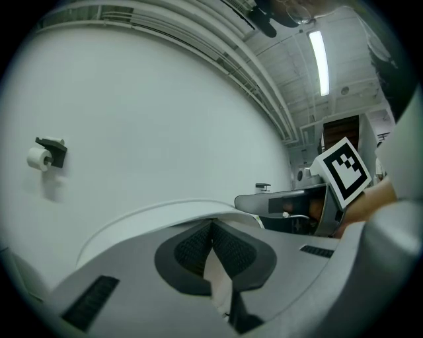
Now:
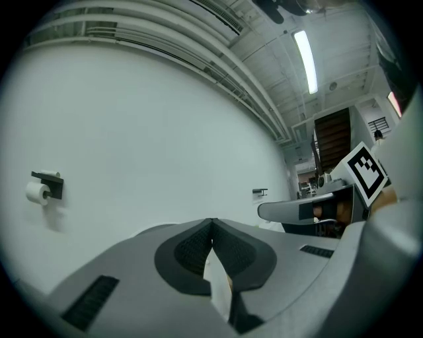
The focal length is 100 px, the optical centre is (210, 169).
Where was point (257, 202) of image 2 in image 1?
hidden
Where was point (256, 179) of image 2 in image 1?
[260, 174]
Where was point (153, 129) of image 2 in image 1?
[163, 109]
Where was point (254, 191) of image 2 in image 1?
[257, 185]
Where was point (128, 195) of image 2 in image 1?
[131, 170]
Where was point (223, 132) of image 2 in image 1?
[232, 122]
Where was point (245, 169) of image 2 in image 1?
[250, 162]
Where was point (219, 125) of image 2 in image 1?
[228, 115]
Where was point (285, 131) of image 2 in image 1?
[293, 132]
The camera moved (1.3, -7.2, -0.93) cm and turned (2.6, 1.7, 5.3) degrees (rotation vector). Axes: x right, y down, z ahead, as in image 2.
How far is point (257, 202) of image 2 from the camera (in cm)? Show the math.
Same point in image 1: hidden, so can't triangulate
Depth ≈ 117.9 cm
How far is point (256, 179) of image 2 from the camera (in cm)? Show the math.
Same point in image 1: (260, 174)
Lens distortion: small
With the camera's turn undone = (260, 174) rotated by (-2.6, -1.7, -5.3) degrees = (257, 174)
Disparity in y = 174 - 179 = -5 px, too small to triangulate
Depth ≈ 129.9 cm
